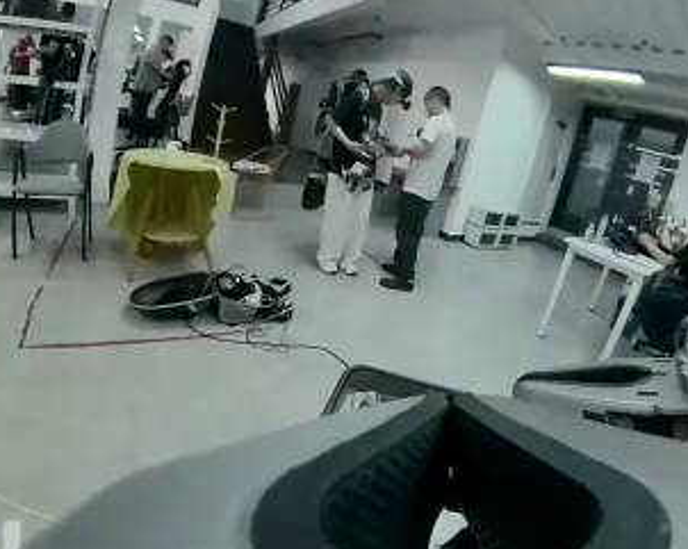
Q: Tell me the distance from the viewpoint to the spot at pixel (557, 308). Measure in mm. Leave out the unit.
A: 2722
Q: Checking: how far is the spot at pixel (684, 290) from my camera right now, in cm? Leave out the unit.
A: 163.3
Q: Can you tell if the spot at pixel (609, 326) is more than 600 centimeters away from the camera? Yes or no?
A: no
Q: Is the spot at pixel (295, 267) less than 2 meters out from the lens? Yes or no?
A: no
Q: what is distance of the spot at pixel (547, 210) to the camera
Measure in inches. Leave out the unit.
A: 190.1
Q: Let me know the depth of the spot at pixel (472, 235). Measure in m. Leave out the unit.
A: 4.176
